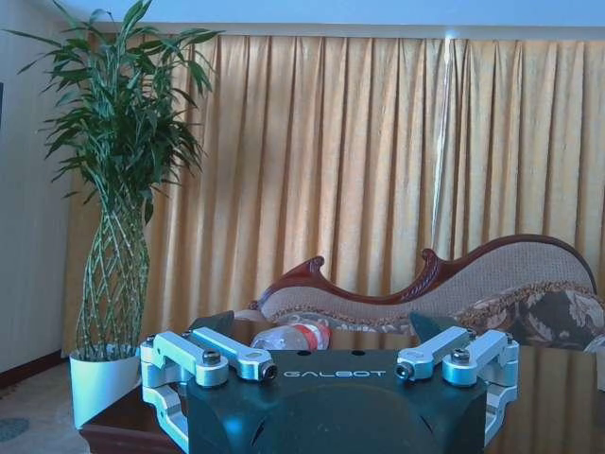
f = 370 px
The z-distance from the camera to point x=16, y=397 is 202 centimeters.
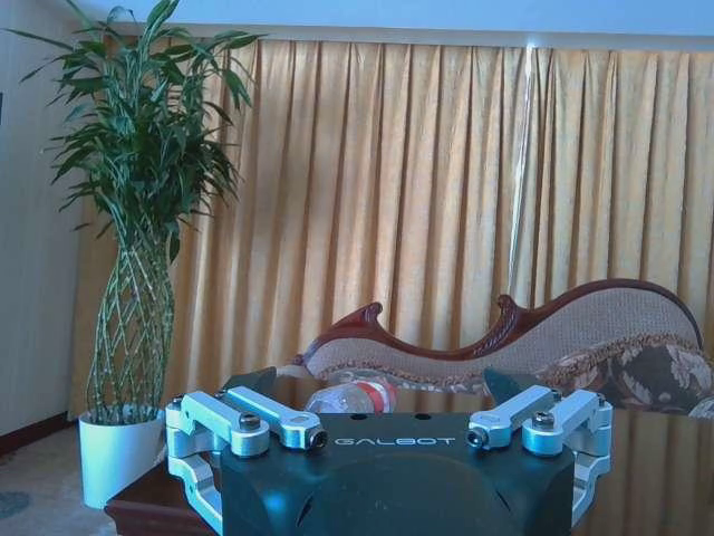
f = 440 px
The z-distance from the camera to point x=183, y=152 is 167 centimeters.
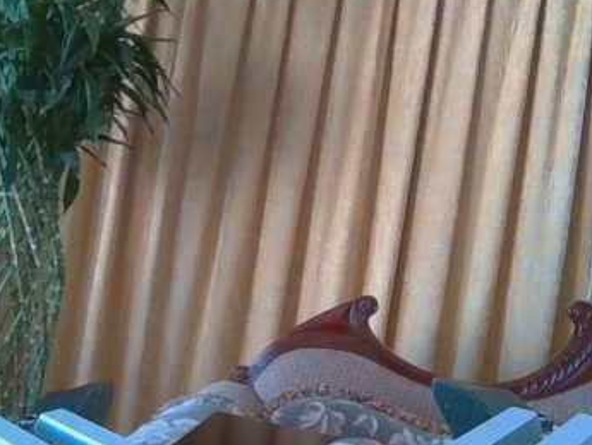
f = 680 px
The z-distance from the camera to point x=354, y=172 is 243 centimeters.
